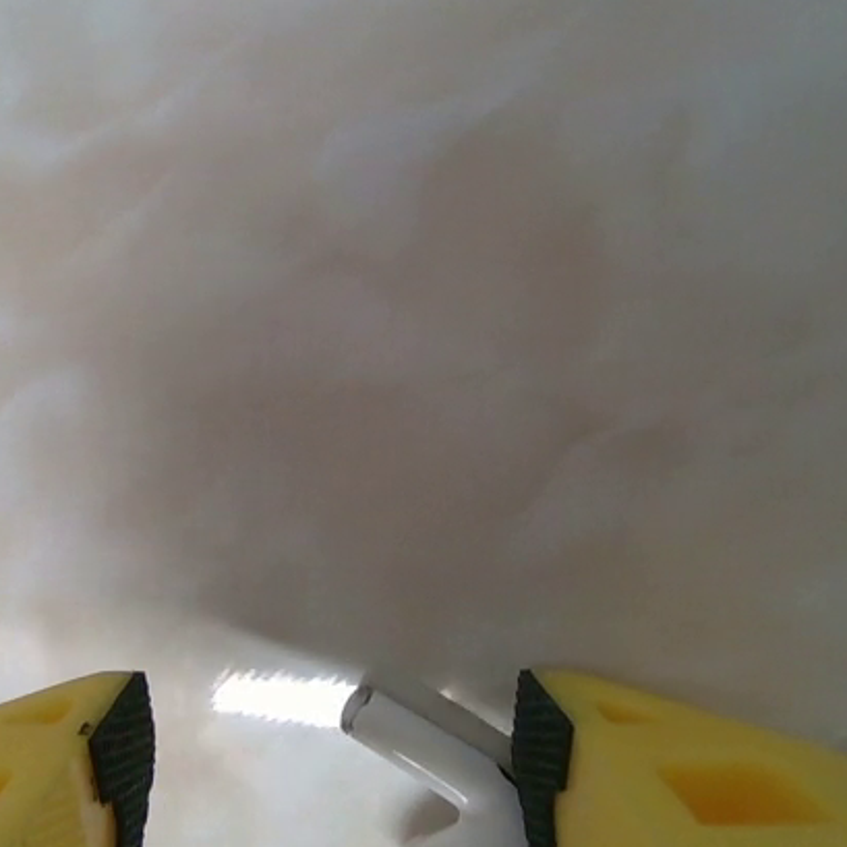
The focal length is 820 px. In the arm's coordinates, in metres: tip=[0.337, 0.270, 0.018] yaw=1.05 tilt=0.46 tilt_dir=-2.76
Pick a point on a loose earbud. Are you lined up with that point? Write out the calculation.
Loose earbud: pixel (429, 738)
Where the gripper would land: (356, 681)
Error right in the image ≈ 0.009 m
Error up in the image ≈ -0.005 m
Image right, in the arm's axes = (cos(yaw), sin(yaw)) = (cos(1.05), sin(1.05)) = (0.498, 0.867)
Image up, in the arm's axes = (-sin(yaw), cos(yaw)) = (-0.867, 0.498)
Move = error right × image right + error up × image up = 0.009 × (0.498, 0.867) + (-0.005) × (-0.867, 0.498) = (0.009, 0.005) m
Target = tip + move = (0.337, 0.270) + (0.009, 0.005) = (0.346, 0.275) m
Distance to move = √(0.009² + 0.005²) = 0.010 m
Lined up (within 0.02 m)? 0.010 < 0.02, so yes
